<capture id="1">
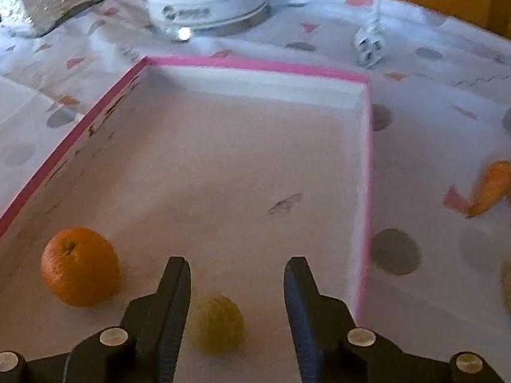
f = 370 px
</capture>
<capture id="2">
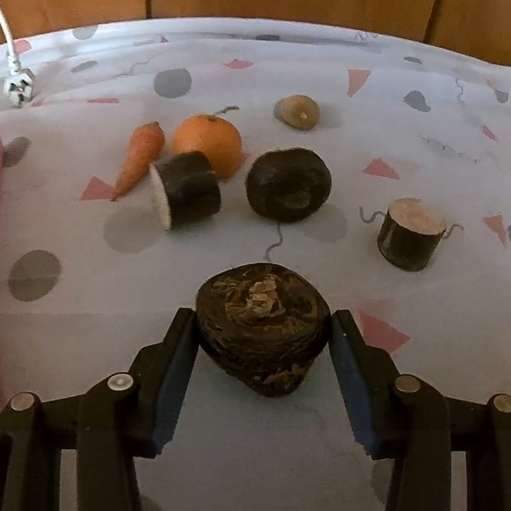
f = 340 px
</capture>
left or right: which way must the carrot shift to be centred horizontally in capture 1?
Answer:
left
